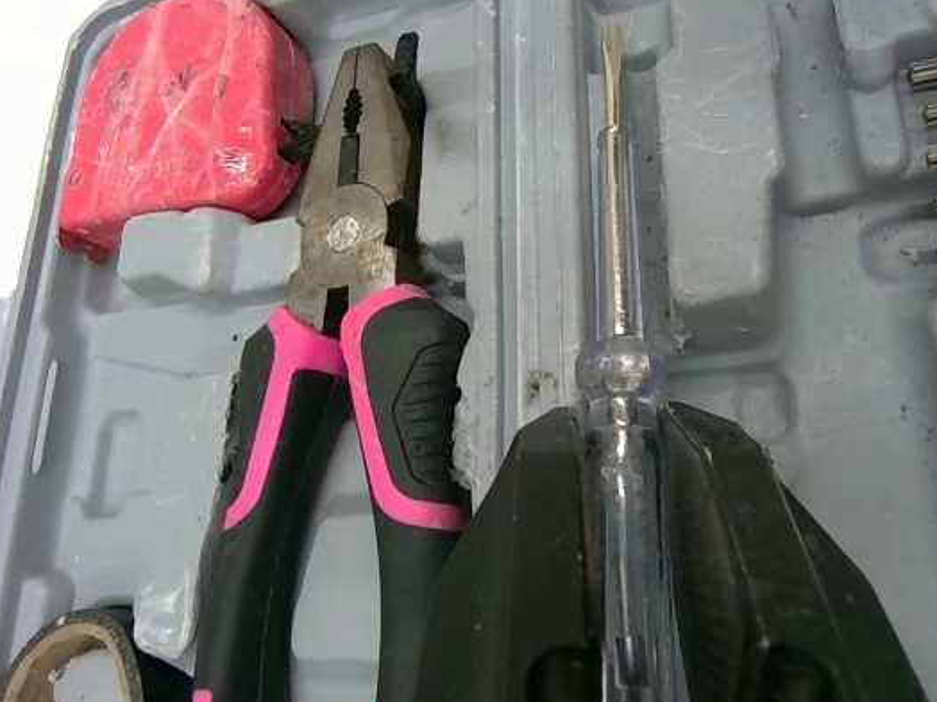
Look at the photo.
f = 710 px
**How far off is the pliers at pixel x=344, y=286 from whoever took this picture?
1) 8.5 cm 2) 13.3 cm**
2

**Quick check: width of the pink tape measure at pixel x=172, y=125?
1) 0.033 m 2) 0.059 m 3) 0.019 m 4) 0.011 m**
2

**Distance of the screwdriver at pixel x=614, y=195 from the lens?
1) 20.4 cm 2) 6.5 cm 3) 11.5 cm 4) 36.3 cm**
3

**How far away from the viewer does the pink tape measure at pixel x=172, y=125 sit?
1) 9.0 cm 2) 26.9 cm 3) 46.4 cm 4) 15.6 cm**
4

